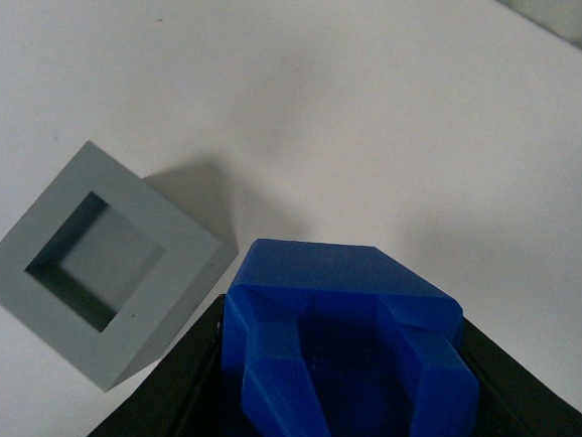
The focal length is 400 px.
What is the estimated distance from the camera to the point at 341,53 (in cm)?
29.6

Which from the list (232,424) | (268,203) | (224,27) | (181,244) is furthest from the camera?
(224,27)

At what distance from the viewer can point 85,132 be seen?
285 mm

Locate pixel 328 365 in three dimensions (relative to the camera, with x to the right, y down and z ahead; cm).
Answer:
(0.7, 2.9, 7.9)

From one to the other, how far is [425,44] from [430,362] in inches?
11.42

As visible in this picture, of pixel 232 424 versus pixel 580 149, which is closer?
pixel 232 424

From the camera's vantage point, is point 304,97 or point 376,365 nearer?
point 376,365

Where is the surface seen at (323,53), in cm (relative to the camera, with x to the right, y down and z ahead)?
(2.4, -12.2, 29.6)

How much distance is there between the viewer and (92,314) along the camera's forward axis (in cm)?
19.6

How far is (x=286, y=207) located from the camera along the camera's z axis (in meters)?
0.277

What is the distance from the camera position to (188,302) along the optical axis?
212mm

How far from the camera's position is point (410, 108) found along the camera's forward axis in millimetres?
290

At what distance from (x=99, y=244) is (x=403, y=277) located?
17.1 centimetres

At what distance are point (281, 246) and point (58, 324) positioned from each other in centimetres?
13.4

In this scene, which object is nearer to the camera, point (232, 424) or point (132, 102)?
point (232, 424)

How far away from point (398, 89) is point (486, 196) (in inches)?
3.89

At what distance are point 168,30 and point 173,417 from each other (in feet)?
0.996

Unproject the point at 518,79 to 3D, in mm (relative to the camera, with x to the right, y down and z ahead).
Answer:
(166, -102, 293)

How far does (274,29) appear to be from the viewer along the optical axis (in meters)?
0.299

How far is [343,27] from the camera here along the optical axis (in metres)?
0.300

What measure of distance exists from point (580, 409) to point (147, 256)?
0.280 metres

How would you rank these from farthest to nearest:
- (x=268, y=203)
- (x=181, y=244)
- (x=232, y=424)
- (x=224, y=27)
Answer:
(x=224, y=27)
(x=268, y=203)
(x=181, y=244)
(x=232, y=424)

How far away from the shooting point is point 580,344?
0.262 meters
